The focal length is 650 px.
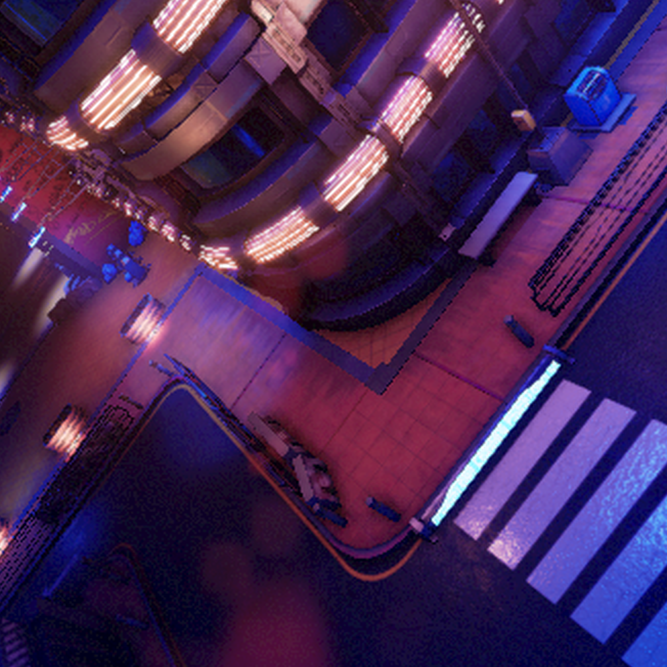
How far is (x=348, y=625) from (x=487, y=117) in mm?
13128

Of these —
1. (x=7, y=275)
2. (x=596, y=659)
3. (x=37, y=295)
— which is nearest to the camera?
(x=596, y=659)

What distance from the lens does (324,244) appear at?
16.8 meters

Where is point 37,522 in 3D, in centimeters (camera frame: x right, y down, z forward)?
(-1280, 821, 2648)

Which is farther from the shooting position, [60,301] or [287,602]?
[60,301]

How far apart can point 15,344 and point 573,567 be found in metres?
40.3

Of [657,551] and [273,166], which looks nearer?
[657,551]

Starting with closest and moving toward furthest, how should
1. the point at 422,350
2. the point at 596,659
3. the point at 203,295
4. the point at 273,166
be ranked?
the point at 596,659
the point at 273,166
the point at 422,350
the point at 203,295

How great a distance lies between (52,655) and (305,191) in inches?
535

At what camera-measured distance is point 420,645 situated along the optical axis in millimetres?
12785

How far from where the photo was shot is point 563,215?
54.3ft

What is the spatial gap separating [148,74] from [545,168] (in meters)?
9.75

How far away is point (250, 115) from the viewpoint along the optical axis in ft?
49.1

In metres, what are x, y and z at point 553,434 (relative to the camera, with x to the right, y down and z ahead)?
(4.41, 2.14, 13.63)

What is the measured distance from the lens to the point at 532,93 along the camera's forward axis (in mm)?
18371

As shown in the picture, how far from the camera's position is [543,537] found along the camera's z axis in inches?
493

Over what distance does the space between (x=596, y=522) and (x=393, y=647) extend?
4.76 m

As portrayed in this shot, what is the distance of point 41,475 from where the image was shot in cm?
2872

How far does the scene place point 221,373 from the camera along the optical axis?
23.0 meters

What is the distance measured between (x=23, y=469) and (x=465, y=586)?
25.2m

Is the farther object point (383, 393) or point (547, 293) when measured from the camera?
point (383, 393)

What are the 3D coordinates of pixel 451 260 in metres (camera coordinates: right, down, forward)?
(2.95, -1.77, 17.63)

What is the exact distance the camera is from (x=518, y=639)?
38.4 feet
